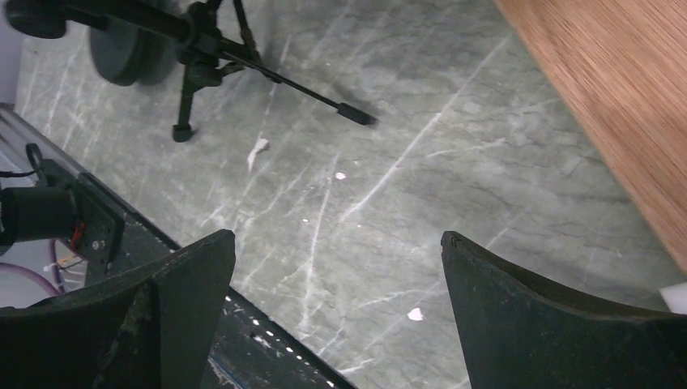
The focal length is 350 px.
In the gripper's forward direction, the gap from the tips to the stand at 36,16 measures 3.2 in.
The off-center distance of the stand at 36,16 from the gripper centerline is 5.4 in to the left.
